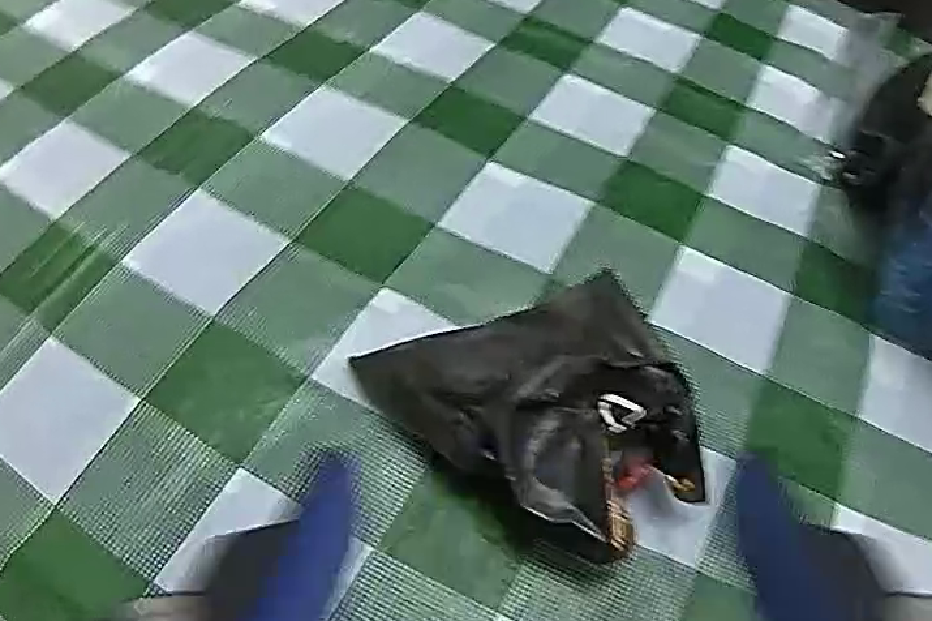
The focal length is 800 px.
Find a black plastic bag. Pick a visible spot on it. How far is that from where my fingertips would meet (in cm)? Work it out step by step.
Where the fingertips would meet: at (548, 467), depth ≈ 13.1 cm
Black plastic bag: at (566, 399), depth ≈ 15.3 cm
Forward = object depth - fingertip depth = 15.3 - 13.1 = 2.2 cm
Right of the fingertips ≈ 0.3 cm
Down from the fingertips ≈ -0.8 cm
Straight-line distance = √(forward² + right² + down²) = √(2.2² + 0.3² + (-0.8)²) = 2.4 cm
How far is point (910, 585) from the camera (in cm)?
16.1
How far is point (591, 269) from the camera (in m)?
0.208
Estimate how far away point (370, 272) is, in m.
0.194
